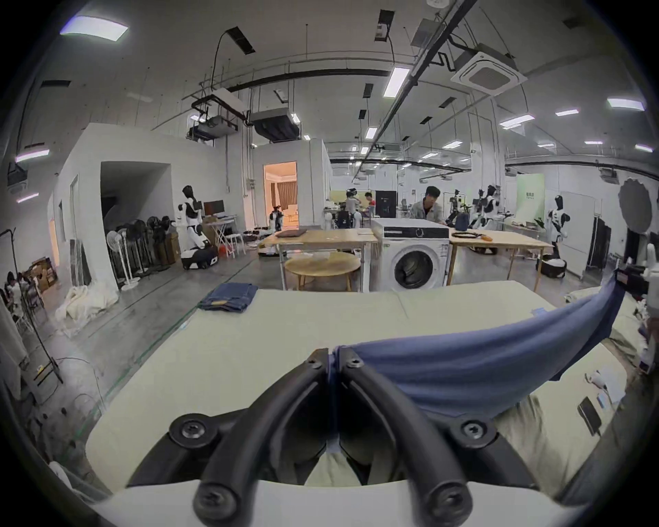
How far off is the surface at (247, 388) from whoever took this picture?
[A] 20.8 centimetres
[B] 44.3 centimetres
B

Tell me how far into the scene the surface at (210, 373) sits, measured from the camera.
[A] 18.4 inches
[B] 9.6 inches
A

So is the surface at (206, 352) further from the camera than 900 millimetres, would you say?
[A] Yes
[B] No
B

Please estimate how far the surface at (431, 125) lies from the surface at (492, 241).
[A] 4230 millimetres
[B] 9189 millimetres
B

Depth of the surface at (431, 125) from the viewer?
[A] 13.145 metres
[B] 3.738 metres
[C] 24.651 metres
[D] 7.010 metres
D

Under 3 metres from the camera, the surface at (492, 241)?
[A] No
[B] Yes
B

